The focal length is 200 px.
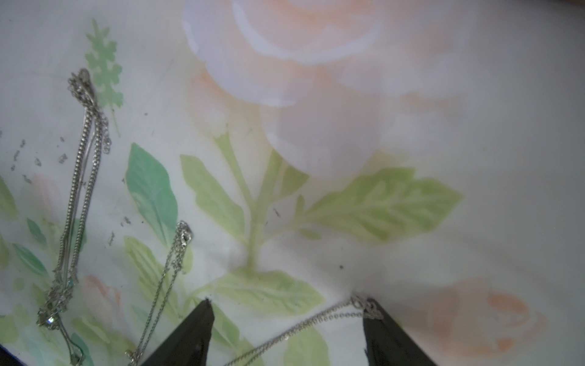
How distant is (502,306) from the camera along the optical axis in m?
0.08

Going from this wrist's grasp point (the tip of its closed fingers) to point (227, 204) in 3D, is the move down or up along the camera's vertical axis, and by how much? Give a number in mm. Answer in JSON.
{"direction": "up", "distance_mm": 44}

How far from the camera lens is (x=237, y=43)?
0.08 m

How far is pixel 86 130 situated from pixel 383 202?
15.9 cm

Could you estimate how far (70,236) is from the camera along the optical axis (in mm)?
142

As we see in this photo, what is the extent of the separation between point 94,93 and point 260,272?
0.12 m

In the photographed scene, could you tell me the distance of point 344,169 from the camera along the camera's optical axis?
0.09 metres

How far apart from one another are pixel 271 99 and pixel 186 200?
67mm

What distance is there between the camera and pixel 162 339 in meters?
0.15

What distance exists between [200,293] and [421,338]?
0.393 ft

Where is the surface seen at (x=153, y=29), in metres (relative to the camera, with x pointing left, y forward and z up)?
(0.059, 0.090, 0.067)

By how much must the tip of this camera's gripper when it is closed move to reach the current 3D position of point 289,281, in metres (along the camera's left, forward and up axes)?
(-0.001, 0.010, 0.007)

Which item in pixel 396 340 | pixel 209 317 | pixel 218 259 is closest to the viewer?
pixel 396 340

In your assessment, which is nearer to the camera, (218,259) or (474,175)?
(474,175)

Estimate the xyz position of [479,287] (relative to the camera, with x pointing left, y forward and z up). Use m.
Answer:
(-0.078, 0.083, -0.036)

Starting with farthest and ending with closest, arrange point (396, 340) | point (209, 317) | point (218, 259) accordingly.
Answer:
point (218, 259), point (209, 317), point (396, 340)

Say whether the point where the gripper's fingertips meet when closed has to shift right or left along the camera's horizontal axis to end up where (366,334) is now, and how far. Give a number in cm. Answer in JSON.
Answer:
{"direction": "right", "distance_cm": 3.4}

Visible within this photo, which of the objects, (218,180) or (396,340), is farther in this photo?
(218,180)

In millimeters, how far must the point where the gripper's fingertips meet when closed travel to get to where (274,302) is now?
20

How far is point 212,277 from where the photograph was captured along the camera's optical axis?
11.9 cm

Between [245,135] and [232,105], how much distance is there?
0.044 ft

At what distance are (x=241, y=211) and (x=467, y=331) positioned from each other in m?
0.11

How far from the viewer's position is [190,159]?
102mm

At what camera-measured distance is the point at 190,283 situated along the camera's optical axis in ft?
0.41

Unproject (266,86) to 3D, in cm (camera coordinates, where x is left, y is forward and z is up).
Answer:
(0.8, 8.4, 4.0)

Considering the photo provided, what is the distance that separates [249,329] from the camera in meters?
0.12

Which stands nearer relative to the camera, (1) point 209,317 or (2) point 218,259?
(1) point 209,317
